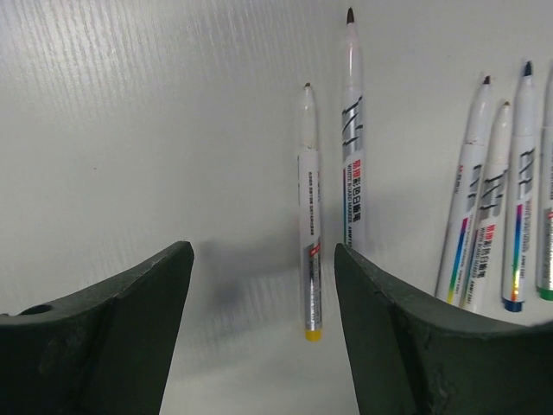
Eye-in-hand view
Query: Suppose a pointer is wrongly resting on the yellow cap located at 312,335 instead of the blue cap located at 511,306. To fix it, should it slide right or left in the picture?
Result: right
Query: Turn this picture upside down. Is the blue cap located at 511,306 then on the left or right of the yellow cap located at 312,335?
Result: left
